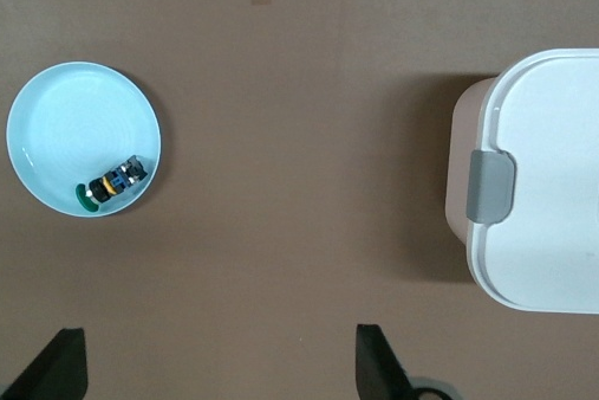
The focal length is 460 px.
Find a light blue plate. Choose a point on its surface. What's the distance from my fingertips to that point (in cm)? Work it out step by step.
Where the fingertips would meet: at (224, 334), depth ~ 16.4 cm
Light blue plate: at (79, 117), depth ~ 54.8 cm
Ahead = object depth - fingertip depth = 54.8 - 16.4 = 38.4 cm
Right of the fingertips ~ -19.8 cm
Down from the fingertips ~ -11.4 cm
Total distance = sqrt(ahead**2 + right**2 + down**2) = sqrt(38.4**2 + (-19.8)**2 + (-11.4)**2) = 44.7 cm
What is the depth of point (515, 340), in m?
0.577
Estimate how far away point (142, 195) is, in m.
0.563
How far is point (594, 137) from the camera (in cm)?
38.4
